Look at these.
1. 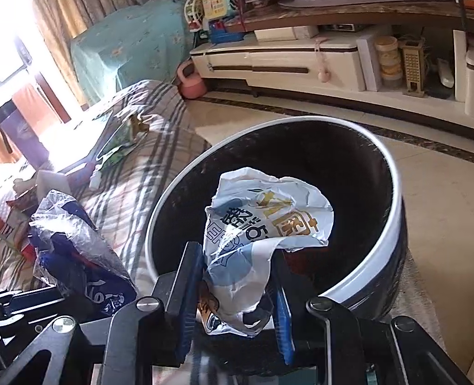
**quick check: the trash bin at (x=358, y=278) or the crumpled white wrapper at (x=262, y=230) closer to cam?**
Going with the crumpled white wrapper.

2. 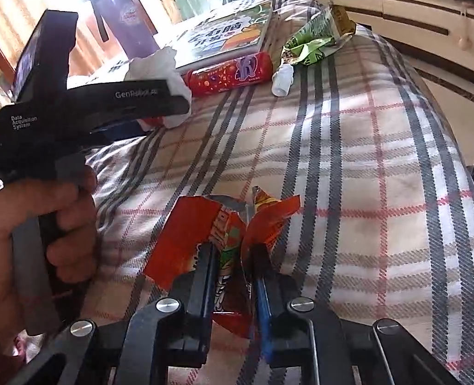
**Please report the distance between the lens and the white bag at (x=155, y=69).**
The depth is 0.233 meters.

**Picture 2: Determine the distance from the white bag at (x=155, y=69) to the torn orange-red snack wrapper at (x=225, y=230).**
That's roughly 0.186 meters.

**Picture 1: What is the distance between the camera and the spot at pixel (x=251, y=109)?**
Looks like 1.425 meters.

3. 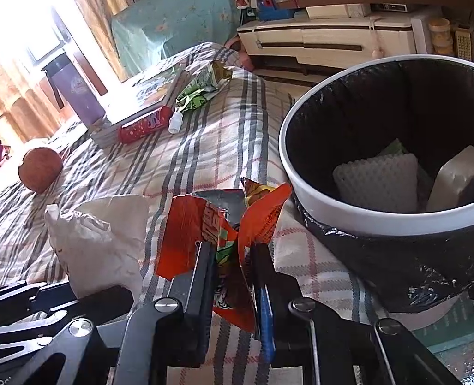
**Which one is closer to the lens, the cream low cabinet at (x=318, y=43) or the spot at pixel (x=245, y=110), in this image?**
Should be the spot at pixel (x=245, y=110).

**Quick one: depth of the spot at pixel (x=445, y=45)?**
0.705 meters or so.

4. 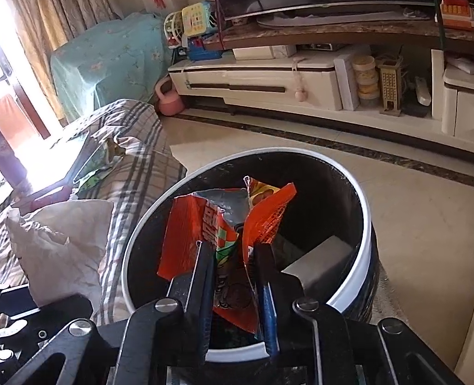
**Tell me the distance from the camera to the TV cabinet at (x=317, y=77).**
The camera is 0.980 meters from the TV cabinet at (x=317, y=77).

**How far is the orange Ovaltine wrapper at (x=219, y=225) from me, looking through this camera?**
Looks like 0.120 meters.

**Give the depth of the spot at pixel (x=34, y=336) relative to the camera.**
Roughly 0.103 meters.

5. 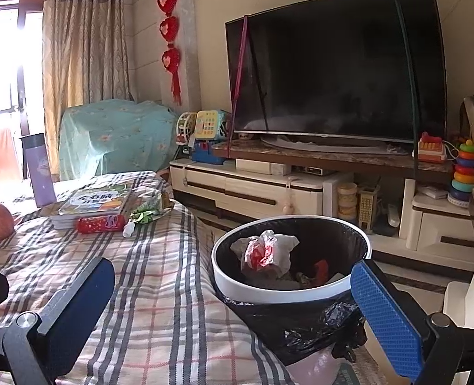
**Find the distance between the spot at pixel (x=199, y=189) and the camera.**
Maybe 1.779 meters.

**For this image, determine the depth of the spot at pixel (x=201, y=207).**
It's about 1.843 meters away.

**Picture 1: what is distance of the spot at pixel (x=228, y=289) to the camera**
I'd estimate 0.101 meters.

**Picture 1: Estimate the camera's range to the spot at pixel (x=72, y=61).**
Approximately 1.949 meters.

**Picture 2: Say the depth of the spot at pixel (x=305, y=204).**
0.146 meters.

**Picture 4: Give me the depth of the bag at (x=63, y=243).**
Somewhere near 0.132 meters.

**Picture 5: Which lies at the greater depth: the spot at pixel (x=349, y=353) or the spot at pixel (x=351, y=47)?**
The farther one is the spot at pixel (x=351, y=47).

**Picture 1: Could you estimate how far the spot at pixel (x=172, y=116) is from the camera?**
Roughly 0.623 meters.

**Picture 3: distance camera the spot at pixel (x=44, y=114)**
Roughly 3.015 meters.

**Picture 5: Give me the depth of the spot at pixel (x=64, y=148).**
Estimated at 2.090 meters.

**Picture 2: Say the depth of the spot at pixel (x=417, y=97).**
It's 0.161 meters away.

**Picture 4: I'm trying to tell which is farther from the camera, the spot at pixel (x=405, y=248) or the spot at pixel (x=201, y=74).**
The spot at pixel (x=201, y=74), it's more distant.

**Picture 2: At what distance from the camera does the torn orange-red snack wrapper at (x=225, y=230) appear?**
That's 0.115 meters.

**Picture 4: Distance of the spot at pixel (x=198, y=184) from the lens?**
Depth: 0.288 meters.

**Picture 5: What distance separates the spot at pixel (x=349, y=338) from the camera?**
It's 0.253 meters away.

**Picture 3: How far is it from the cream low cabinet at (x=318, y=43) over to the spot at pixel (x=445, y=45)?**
About 0.611 meters.

